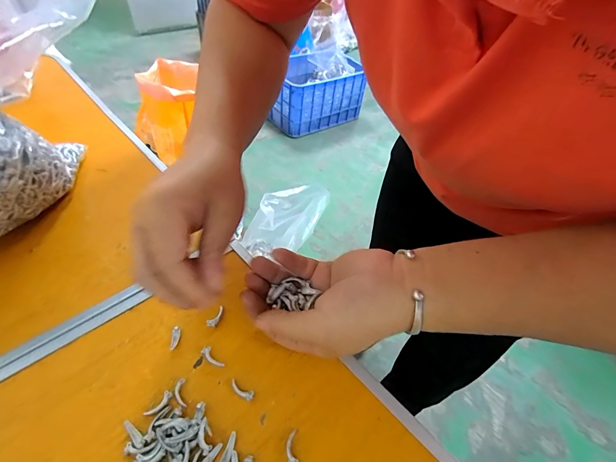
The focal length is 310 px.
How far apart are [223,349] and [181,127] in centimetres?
68.6

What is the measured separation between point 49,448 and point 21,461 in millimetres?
14

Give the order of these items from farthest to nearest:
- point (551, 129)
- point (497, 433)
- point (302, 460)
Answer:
point (497, 433) > point (302, 460) > point (551, 129)

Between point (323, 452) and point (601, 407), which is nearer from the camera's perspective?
point (323, 452)

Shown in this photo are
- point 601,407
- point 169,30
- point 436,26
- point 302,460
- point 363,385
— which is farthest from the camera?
point 169,30

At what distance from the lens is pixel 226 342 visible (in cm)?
25.4

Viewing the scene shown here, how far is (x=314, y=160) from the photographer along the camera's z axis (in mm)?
1541

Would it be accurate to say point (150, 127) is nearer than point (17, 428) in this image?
No

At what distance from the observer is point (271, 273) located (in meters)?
0.248

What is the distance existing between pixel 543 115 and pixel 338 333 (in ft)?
0.524

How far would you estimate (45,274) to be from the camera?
287 millimetres

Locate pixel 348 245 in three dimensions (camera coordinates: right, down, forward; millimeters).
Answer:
(157, 58, 1213)

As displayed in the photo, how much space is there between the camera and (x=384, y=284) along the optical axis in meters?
0.201

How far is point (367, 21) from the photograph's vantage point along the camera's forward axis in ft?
0.745

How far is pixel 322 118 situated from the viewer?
1684 millimetres

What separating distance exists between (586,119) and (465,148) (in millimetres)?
79

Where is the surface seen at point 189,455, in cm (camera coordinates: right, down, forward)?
(-7.5, 14.3, 20.0)

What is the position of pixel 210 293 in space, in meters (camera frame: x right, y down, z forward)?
(-0.065, 0.041, 0.208)

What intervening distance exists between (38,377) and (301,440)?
0.193m

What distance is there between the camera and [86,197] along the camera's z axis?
1.166 feet

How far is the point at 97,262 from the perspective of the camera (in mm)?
297

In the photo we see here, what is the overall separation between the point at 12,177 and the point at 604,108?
0.398 m

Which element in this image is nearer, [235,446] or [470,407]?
[235,446]
